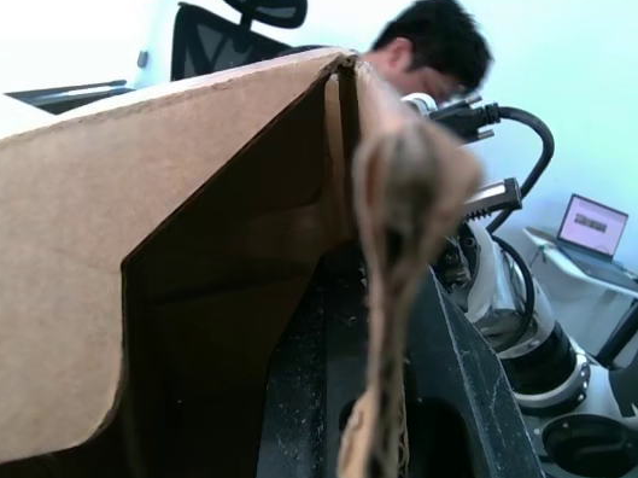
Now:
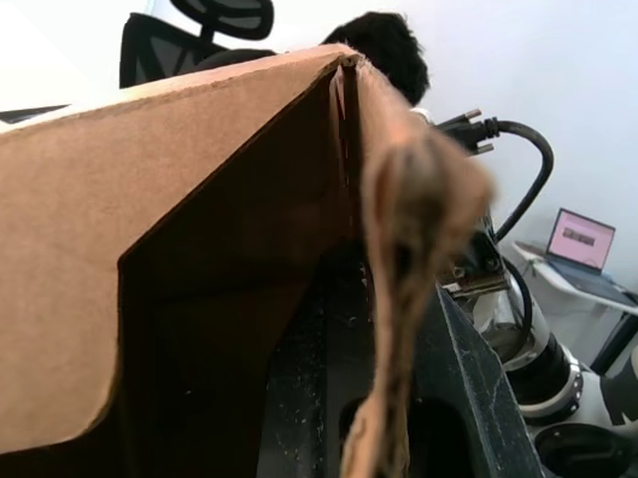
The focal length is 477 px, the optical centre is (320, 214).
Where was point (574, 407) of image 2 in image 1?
[581, 397]
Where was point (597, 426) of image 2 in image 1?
[606, 417]
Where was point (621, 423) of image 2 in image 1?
[631, 414]
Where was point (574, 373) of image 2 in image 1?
[581, 362]
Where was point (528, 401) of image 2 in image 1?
[533, 390]
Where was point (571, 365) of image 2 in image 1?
[577, 354]
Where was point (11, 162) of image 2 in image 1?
moved
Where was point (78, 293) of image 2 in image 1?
moved
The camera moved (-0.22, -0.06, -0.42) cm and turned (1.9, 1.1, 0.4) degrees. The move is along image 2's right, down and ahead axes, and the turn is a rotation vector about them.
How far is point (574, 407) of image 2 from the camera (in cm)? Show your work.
Match in image 1: (581, 397)
Lens distortion: small
With the camera's turn undone = (581, 397) rotated by (-1.9, -1.1, -0.4) degrees = (574, 412)
Shift in y = 412 - 407 = 5 px, too small to triangulate
Estimated depth ≈ 34.0 cm
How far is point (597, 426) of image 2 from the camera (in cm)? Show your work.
Match in image 1: (606, 417)
Lens distortion: small
With the camera's turn undone = (606, 417) rotated by (-1.9, -1.1, -0.4) degrees = (599, 432)
Shift in y = 432 - 426 = 6 px, too small to triangulate
Estimated depth ≈ 33.1 cm
